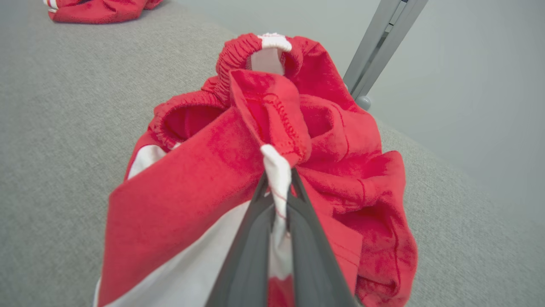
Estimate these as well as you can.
Is the spot at pixel <104, 119> farther from the camera than the spot at pixel <491, 111>, or is it the other way around?

The spot at pixel <491, 111>

Estimate the camera's range to the spot at pixel <436, 73>.

17.2 inches

closest to cam between the spot at pixel <285, 72> and the spot at pixel <100, 17>?

The spot at pixel <285, 72>

Please compare the spot at pixel <54, 85> and the spot at pixel <266, 94> and say which is nearer to the camera.

The spot at pixel <266, 94>

